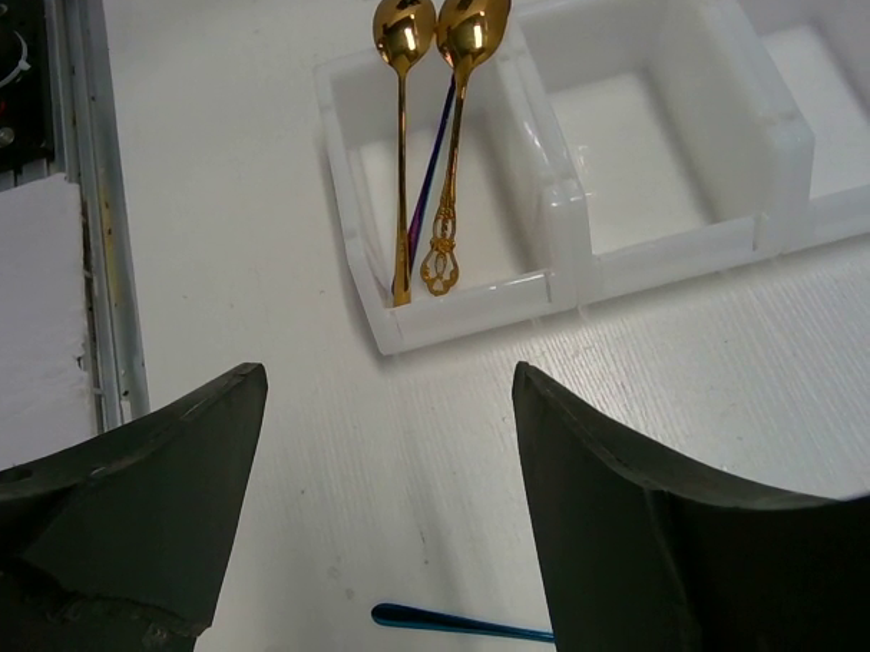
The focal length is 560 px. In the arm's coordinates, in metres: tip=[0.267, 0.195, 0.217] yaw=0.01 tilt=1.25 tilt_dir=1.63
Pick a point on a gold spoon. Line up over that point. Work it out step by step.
Gold spoon: at (476, 6)
Spot straight below the gripper: (444, 463)
Offset right in the image ≈ 0.029 m
Offset up in the image ≈ 0.255 m
Image right, in the arm's axes = (cos(yaw), sin(yaw)) = (cos(0.01), sin(0.01)) = (1.000, 0.010)
Image up, in the arm's axes = (-sin(yaw), cos(yaw)) = (-0.010, 1.000)
Move = offset right * image right + offset up * image up = 0.029 * (1.000, 0.010) + 0.255 * (-0.010, 1.000) = (0.026, 0.255) m
Target = tip + move = (0.267, 0.195) + (0.026, 0.255) = (0.293, 0.450) m
Distance to move = sqrt(0.026^2 + 0.255^2) = 0.256 m
Already lined up (within 0.02 m)? 0.256 >= 0.02, so no
